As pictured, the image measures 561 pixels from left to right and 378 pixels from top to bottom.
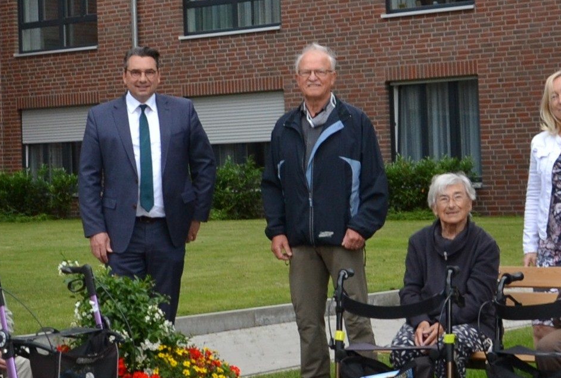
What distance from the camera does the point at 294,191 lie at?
7.84 metres

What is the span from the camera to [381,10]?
25.7 metres

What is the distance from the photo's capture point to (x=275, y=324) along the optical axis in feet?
41.4

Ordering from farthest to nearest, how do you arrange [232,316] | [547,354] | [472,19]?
[472,19] > [232,316] > [547,354]

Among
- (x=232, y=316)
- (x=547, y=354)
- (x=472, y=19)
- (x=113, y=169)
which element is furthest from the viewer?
(x=472, y=19)

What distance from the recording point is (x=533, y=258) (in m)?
7.62

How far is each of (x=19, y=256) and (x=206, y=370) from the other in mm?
11194

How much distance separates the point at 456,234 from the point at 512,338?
4.24 meters

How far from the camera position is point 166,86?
2862 centimetres

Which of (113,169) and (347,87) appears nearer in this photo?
(113,169)

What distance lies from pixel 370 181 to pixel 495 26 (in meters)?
17.3

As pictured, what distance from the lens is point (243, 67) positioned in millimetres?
27338

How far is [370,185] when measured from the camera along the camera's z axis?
7.82 metres

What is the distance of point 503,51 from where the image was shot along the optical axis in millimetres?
24553

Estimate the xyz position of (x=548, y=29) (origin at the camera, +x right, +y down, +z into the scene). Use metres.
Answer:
(4.65, -2.77, 24.07)

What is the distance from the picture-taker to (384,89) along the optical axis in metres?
25.8

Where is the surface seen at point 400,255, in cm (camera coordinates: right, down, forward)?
(147, 82, 1688)

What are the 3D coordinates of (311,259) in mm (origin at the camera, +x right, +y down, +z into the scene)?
(179, 410, 7903)

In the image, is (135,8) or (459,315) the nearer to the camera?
(459,315)

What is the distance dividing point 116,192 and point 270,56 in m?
19.5

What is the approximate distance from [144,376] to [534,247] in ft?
7.65

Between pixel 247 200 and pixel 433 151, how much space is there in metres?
3.67

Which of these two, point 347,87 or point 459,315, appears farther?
point 347,87
